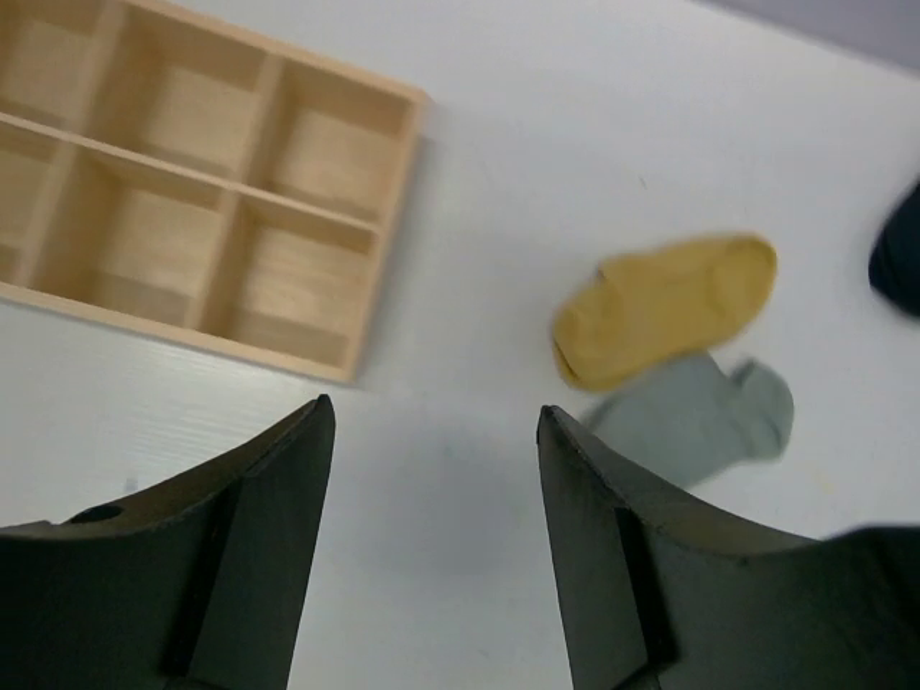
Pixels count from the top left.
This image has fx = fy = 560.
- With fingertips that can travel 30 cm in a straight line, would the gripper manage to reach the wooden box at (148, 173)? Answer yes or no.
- yes
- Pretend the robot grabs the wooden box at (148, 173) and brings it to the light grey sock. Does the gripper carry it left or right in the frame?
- right
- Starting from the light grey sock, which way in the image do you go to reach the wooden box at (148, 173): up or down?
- up
